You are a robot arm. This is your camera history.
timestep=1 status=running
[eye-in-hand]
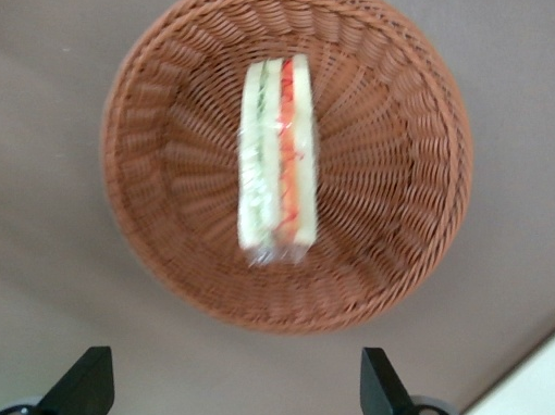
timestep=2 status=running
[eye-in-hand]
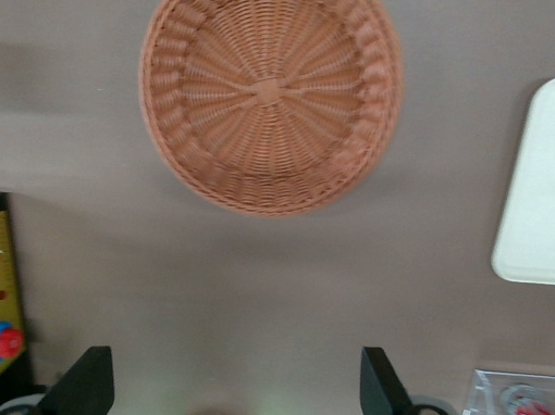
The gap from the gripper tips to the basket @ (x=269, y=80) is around 41 cm.
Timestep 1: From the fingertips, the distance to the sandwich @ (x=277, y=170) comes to 14 cm.
